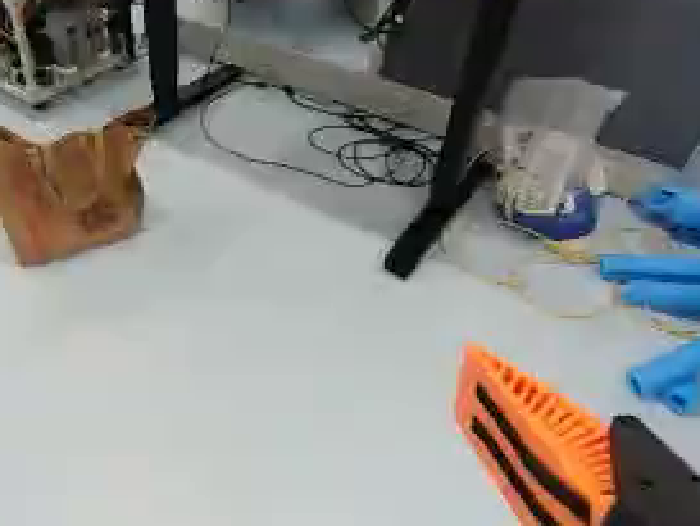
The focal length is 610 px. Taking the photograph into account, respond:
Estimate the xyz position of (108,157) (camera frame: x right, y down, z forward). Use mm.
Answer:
(-518, -228, 1247)

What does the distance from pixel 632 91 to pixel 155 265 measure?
1.205 metres

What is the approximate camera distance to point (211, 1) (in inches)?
76.12

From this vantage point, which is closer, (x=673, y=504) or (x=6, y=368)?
(x=673, y=504)

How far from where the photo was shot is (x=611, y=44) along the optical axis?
5.180ft

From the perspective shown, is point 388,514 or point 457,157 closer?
point 388,514

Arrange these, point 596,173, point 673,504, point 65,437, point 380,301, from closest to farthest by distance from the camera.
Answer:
point 673,504 < point 65,437 < point 380,301 < point 596,173

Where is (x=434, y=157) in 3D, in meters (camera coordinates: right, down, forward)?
(0.227, -0.300, 1.815)

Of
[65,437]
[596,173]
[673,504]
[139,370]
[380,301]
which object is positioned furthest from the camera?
[596,173]

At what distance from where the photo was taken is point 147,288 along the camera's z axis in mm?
1281

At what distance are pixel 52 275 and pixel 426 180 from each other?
100.0cm

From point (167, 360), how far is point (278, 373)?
8.47 inches

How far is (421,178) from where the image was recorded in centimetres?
173.4

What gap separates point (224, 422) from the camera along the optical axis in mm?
1088

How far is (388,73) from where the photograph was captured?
6.084 ft

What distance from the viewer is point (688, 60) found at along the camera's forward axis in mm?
1537

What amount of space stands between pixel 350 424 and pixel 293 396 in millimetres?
112

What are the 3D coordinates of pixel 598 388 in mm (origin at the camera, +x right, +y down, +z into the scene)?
(453, 234, 1302)

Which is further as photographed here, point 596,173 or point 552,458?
point 596,173

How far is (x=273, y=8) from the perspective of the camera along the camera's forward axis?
1.874 m

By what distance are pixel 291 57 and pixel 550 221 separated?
0.944 m

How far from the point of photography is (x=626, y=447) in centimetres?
15.1

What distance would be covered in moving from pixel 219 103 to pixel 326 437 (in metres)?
1.188
